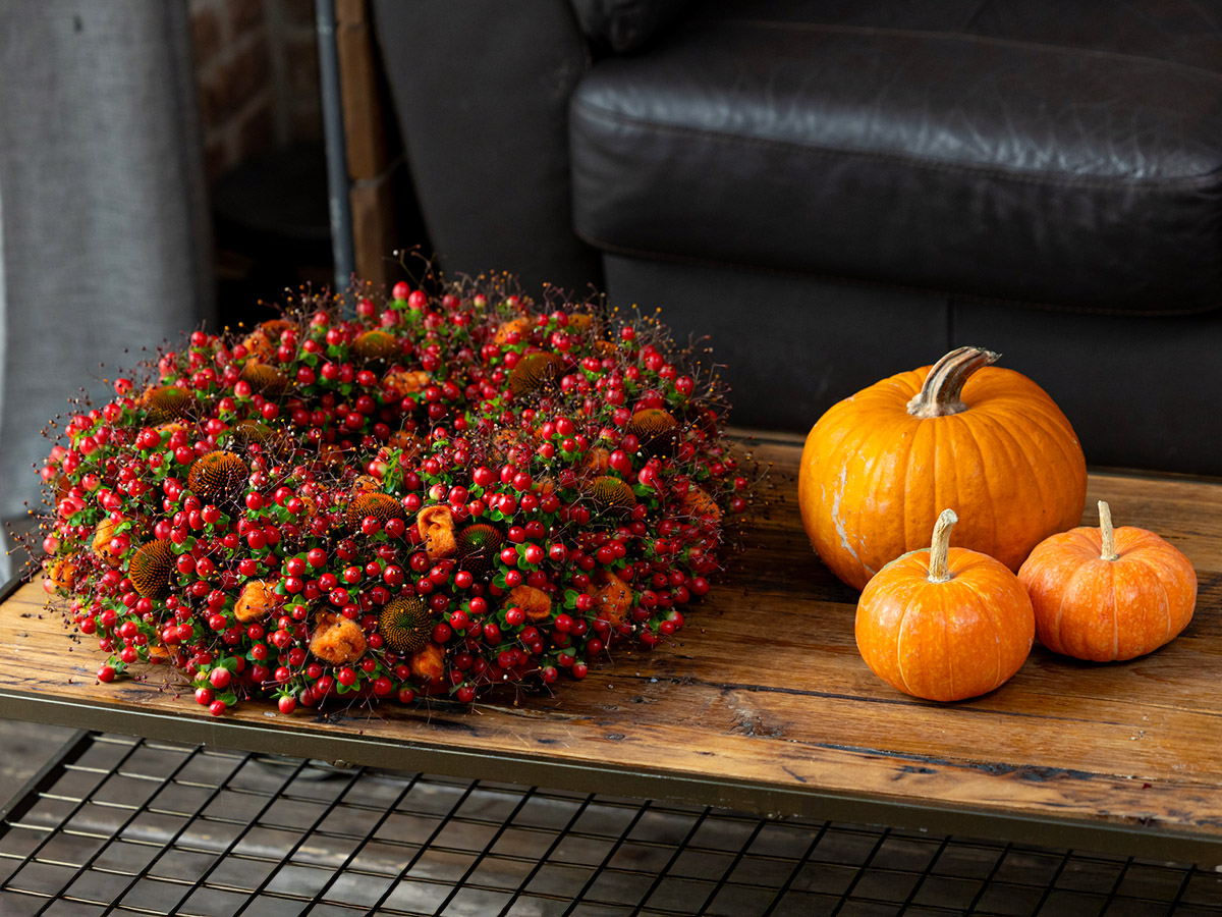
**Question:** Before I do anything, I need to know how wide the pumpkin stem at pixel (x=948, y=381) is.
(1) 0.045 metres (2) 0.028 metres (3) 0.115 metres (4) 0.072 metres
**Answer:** (2) 0.028 metres

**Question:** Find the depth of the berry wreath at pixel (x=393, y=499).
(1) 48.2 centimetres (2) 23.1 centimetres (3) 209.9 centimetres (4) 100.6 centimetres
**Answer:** (4) 100.6 centimetres

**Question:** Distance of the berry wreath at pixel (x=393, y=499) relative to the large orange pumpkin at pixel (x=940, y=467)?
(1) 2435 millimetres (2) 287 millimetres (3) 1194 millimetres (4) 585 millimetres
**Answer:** (2) 287 millimetres

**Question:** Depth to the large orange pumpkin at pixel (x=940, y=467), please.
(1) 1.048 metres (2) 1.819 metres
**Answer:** (1) 1.048 metres

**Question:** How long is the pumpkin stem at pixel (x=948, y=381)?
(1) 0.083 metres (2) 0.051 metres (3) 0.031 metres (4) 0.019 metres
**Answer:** (2) 0.051 metres

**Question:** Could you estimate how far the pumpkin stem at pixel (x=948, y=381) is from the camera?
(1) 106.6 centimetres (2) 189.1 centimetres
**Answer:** (1) 106.6 centimetres

